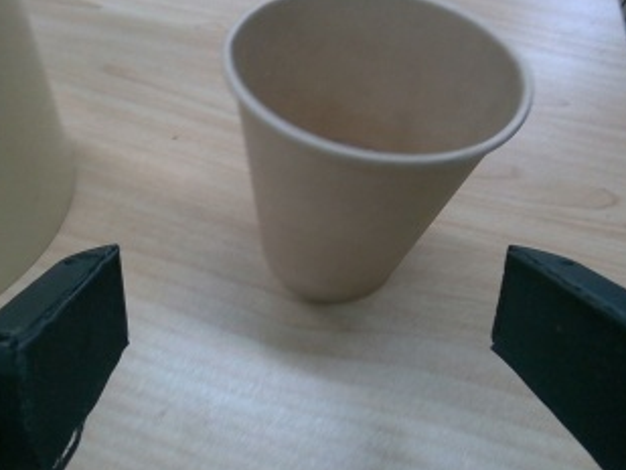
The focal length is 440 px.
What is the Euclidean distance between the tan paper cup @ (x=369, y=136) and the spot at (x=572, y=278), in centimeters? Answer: 10.1 centimeters
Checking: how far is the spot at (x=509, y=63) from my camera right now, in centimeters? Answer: 11.9 centimeters
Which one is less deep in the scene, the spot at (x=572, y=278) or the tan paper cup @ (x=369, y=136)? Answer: The spot at (x=572, y=278)
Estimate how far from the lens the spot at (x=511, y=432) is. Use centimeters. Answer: 14.3 centimeters
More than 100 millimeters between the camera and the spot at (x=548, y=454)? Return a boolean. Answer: True
